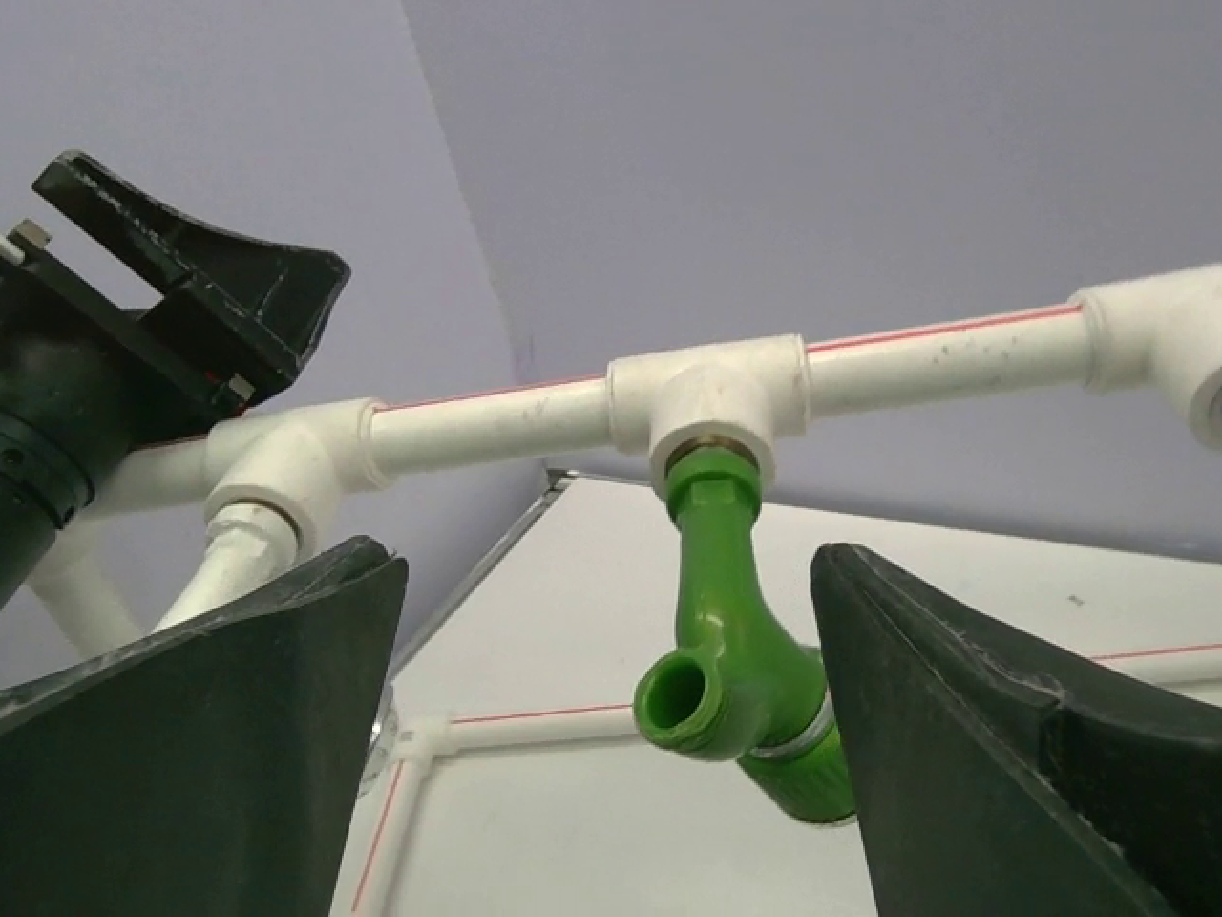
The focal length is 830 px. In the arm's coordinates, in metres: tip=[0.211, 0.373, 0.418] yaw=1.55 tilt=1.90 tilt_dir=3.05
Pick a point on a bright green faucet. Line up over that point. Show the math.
Bright green faucet: pixel (734, 705)
Where the gripper would land: (647, 721)
Gap right in the image ≈ 0.018 m
Gap up in the image ≈ 0.001 m
Image right, in the arm's axes = (cos(yaw), sin(yaw)) = (cos(1.55), sin(1.55)) = (0.021, 1.000)
Image up, in the arm's axes = (-sin(yaw), cos(yaw)) = (-1.000, 0.021)
Move = gap right · image right + gap up · image up = 0.018 · (0.021, 1.000) + 0.001 · (-1.000, 0.021) = (-0.001, 0.018) m
Target = tip + move = (0.211, 0.373) + (-0.001, 0.018) = (0.210, 0.391) m
Length of the move = √((-0.001)² + 0.018²) = 0.018 m
Lined up before the move (within 0.02 m)? 0.018 < 0.02, so yes
